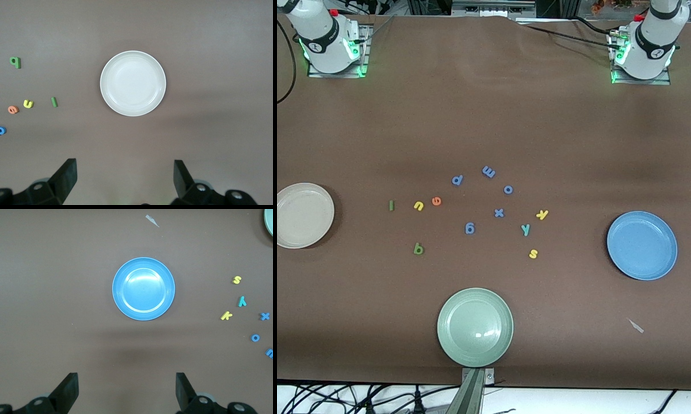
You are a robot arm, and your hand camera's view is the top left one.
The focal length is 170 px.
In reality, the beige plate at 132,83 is 199 mm wide.
